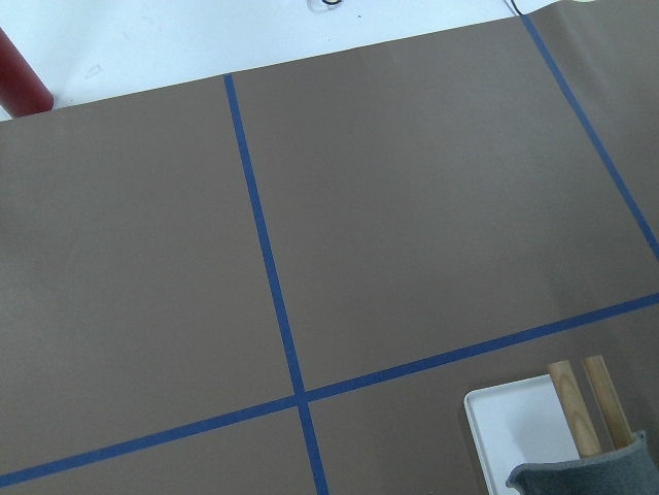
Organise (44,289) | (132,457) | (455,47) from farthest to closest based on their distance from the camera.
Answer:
(455,47)
(44,289)
(132,457)

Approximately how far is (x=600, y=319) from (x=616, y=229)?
0.106 m

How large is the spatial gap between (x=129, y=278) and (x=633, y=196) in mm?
552

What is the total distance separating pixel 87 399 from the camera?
17.48 inches

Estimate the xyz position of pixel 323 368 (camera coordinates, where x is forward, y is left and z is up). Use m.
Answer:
(0.457, 0.006, -0.113)

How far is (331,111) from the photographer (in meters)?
0.572

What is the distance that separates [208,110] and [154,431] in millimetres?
357

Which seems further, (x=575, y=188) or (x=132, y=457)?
(x=575, y=188)

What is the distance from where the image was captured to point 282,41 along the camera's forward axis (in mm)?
748

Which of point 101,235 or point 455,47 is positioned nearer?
point 101,235

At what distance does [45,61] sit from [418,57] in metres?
0.562

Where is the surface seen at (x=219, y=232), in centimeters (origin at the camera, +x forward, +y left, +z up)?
(51.0, 11.7, 1.9)

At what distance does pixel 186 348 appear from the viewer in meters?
0.463

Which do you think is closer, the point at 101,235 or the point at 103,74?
the point at 101,235

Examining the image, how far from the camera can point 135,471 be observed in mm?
421

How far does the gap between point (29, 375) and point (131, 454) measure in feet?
0.416

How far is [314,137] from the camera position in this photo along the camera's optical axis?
55.8cm

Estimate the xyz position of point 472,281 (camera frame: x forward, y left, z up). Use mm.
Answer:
(492, -146, -32)

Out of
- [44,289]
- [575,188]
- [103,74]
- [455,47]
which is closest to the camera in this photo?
[44,289]

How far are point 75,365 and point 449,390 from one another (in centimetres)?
35.5

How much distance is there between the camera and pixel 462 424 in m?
0.439

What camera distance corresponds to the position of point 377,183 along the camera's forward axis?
0.535m

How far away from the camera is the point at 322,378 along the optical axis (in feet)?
1.488
